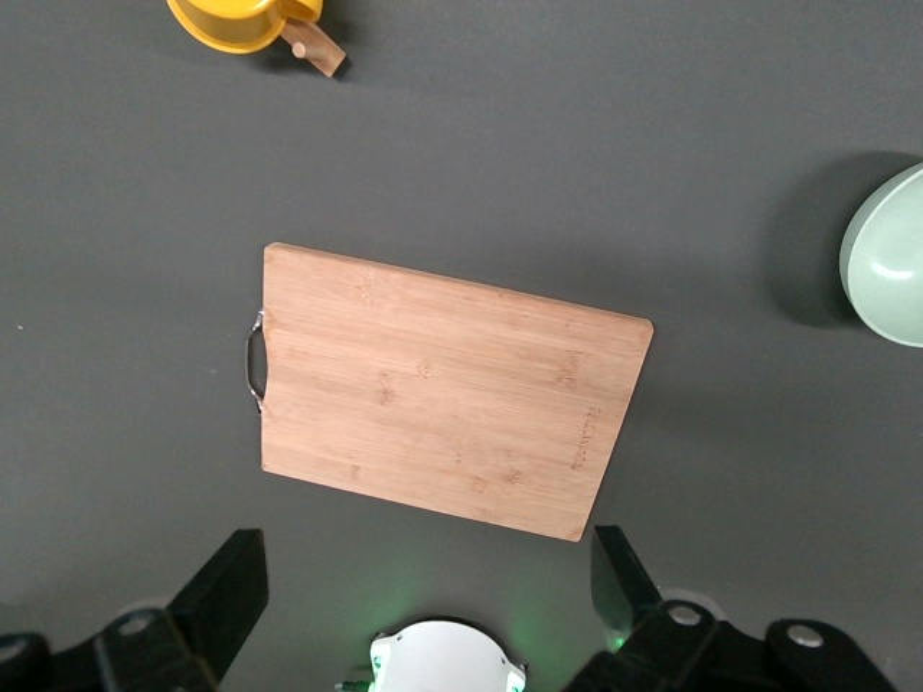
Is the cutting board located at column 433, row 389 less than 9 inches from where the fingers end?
No.
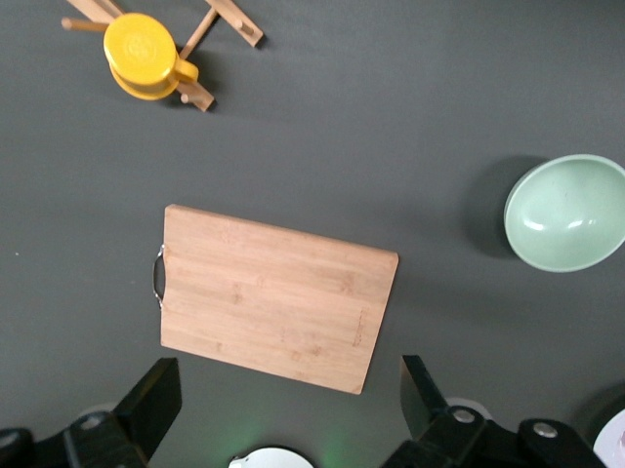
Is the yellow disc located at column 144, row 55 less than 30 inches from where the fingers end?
Yes.
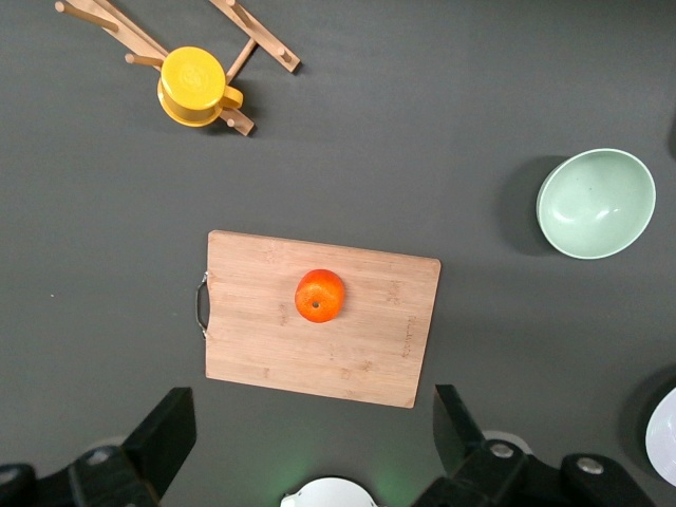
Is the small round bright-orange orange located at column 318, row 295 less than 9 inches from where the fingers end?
No.
